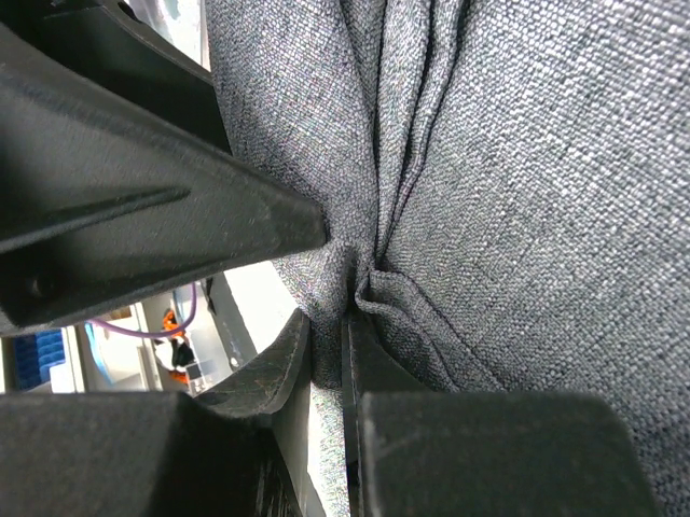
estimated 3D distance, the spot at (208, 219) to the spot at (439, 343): 6.8 cm
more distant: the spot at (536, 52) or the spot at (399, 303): the spot at (399, 303)
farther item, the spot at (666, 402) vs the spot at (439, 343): the spot at (439, 343)
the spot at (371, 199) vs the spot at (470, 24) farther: the spot at (371, 199)
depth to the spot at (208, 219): 10.4 cm
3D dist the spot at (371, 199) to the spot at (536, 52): 5.3 cm
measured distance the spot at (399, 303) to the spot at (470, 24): 7.2 cm
